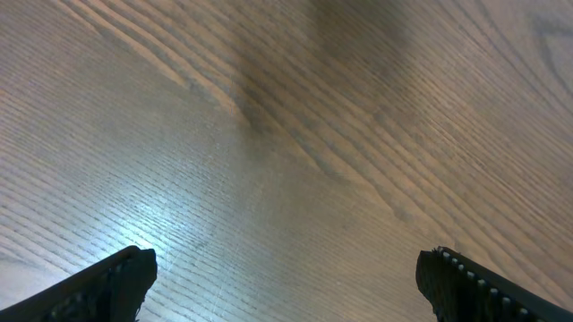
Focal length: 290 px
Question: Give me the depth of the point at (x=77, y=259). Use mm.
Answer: 232 mm

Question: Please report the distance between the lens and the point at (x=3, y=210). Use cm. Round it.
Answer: 22 cm

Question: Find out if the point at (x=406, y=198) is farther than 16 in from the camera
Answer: No

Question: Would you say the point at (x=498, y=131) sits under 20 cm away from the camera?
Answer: No

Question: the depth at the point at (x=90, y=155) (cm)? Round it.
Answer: 23 cm

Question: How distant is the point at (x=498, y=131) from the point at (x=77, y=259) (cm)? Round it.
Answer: 41 cm

